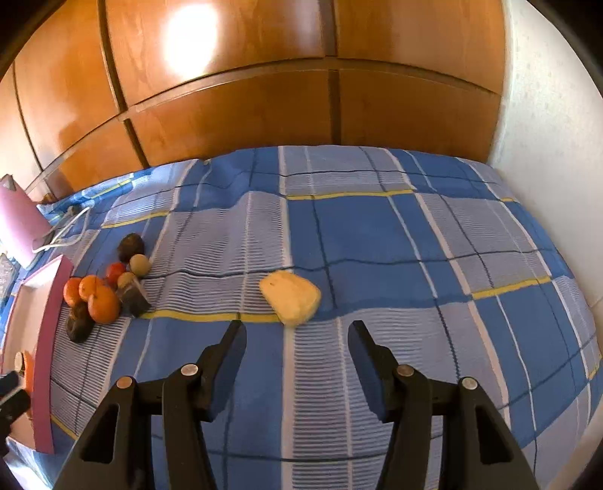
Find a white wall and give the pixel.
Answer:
[547,113]

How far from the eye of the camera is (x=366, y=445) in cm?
10.8

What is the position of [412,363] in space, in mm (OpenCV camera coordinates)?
(84, 73, 142)

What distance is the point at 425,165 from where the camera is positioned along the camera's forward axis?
0.309m

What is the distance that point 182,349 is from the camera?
6.52 inches

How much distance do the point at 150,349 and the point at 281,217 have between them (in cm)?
18.8

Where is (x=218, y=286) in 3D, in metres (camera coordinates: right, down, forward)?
(-0.072, 0.021, 0.205)

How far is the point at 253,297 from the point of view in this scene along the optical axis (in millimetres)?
195

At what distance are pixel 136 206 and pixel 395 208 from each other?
1.285 ft

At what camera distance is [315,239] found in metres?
0.230

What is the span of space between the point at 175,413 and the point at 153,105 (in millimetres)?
470

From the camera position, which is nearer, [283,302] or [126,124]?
[283,302]

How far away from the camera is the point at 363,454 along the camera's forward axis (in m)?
0.104

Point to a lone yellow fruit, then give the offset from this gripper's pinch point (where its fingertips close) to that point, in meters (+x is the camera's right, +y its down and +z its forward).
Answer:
(292, 298), offset (-0.004, -0.011, 0.039)

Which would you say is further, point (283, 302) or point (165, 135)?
point (165, 135)

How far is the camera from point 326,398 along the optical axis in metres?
0.134

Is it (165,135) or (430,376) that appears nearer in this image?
(430,376)

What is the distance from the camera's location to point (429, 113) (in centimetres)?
31.6

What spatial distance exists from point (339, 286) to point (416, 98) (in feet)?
1.245
